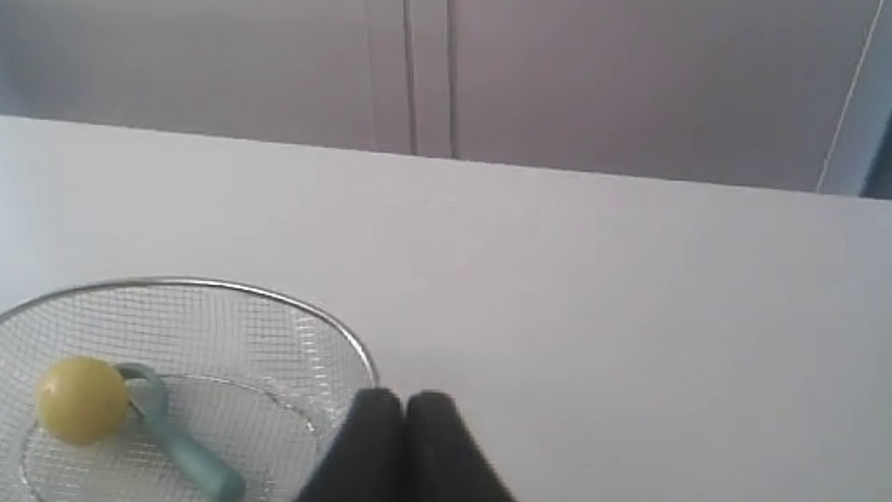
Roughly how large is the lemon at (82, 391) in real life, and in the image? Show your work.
True size ≈ 5.9 cm
Opposite edges: (82, 356), (82, 443)
Apparent size = 443 − 356 = 87 px
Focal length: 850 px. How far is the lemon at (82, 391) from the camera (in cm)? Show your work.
Depth = focal length × true size / apparent size = 850 × 5.9 / 87 = 57.6 cm
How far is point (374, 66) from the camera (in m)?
1.319
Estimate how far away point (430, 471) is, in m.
0.093
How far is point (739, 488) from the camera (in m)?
0.561
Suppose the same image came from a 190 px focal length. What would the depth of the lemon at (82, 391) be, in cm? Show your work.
Depth = focal length × true size / apparent size = 190 × 5.9 / 87 = 12.9 cm
